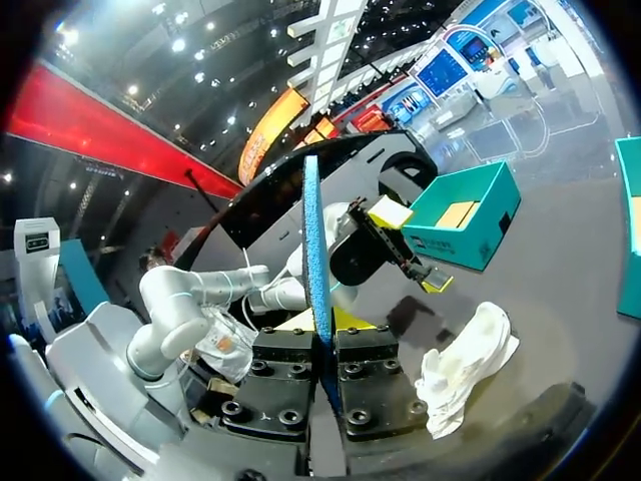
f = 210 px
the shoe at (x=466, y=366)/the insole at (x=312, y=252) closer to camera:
the insole
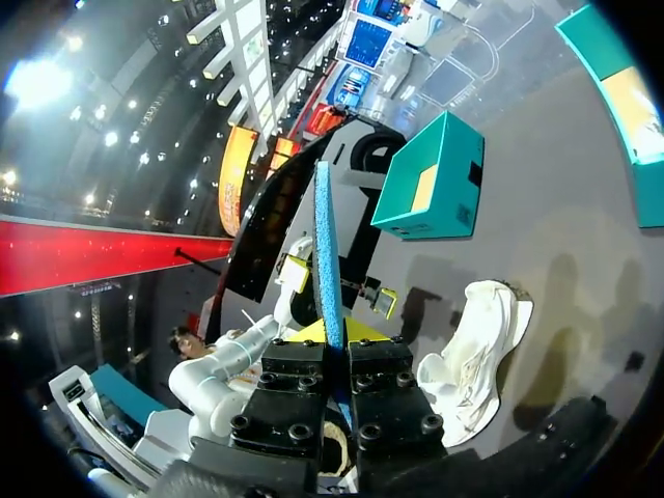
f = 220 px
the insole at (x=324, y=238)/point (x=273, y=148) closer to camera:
the insole at (x=324, y=238)
